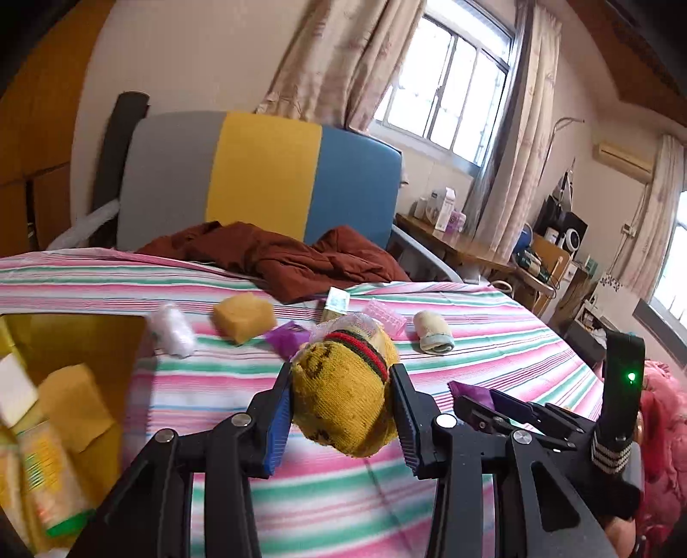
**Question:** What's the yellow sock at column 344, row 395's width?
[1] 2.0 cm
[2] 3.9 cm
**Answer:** 2

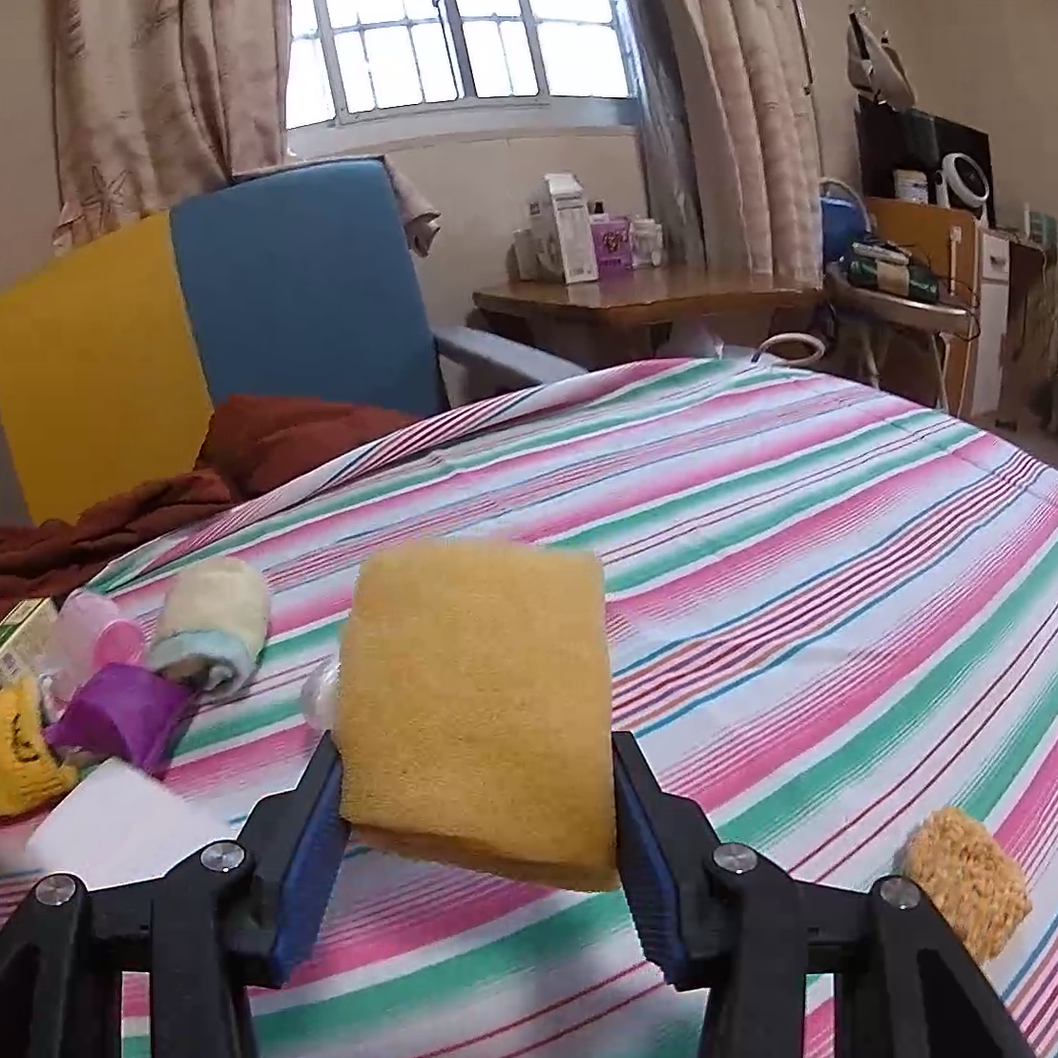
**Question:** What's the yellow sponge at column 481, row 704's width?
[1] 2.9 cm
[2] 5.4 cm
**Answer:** 2

